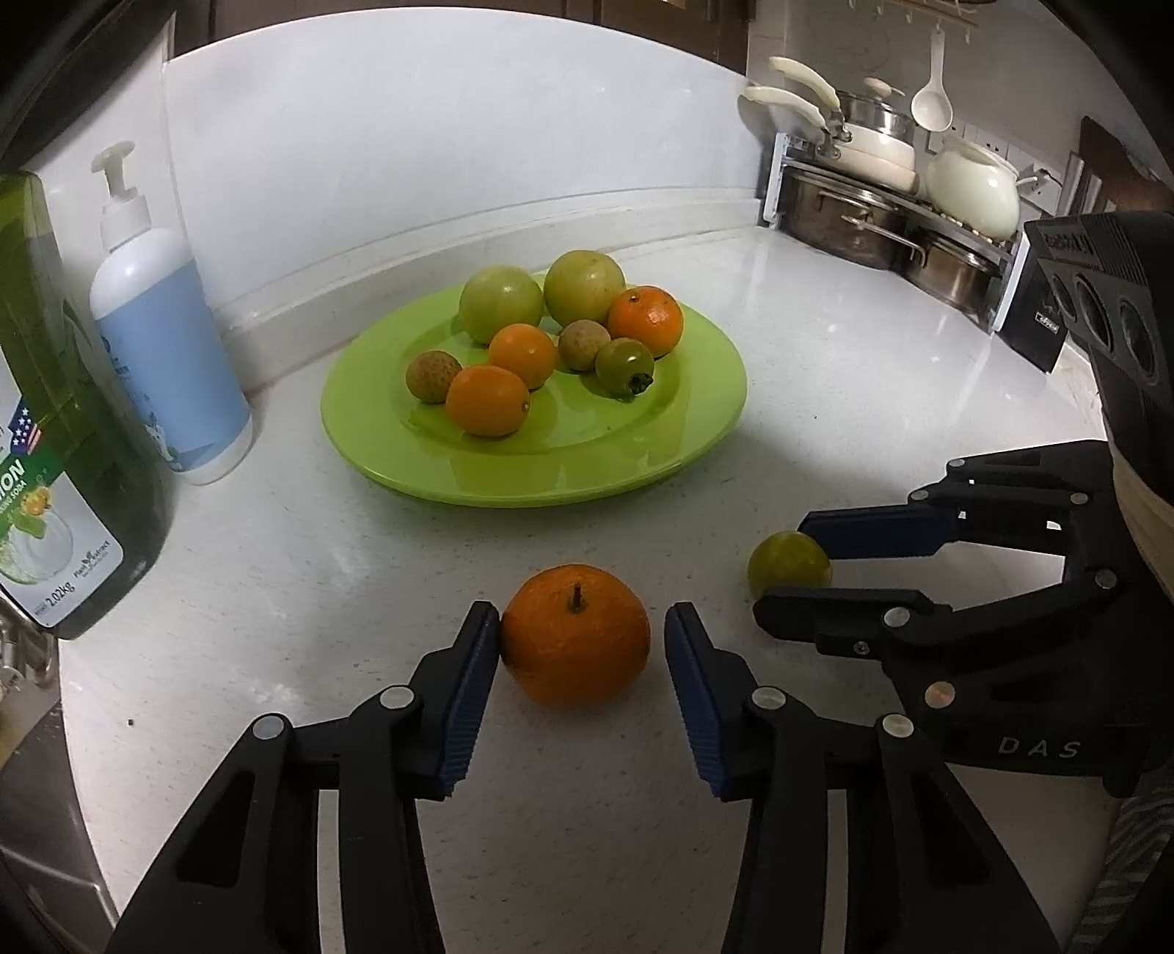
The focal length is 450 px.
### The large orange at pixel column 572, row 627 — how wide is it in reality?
1.5 inches

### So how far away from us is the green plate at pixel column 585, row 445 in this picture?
7.5 inches

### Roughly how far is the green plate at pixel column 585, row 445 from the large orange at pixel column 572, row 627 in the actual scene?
4.0 inches

